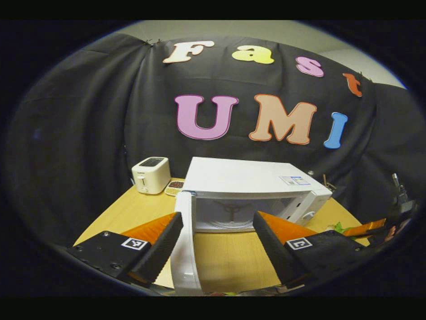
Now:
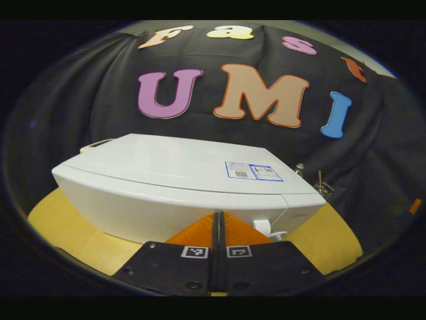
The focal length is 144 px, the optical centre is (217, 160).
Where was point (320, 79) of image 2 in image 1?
[325, 102]
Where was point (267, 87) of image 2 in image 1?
[287, 114]
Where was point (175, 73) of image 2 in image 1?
[213, 99]
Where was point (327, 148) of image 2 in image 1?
[328, 157]
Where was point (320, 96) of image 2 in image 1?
[324, 116]
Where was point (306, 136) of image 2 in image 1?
[313, 150]
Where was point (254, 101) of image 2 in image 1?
[278, 126]
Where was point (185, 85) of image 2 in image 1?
[224, 112]
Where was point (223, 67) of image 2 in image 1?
[256, 97]
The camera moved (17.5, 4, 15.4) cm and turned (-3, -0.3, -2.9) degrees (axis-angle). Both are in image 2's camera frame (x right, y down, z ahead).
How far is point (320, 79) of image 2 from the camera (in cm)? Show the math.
Same point in image 1: (325, 102)
Lens distortion: too large to triangulate
Depth ≈ 41.8 cm
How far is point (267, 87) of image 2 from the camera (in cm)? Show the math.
Same point in image 1: (287, 114)
Lens distortion: too large to triangulate
Depth ≈ 45.8 cm
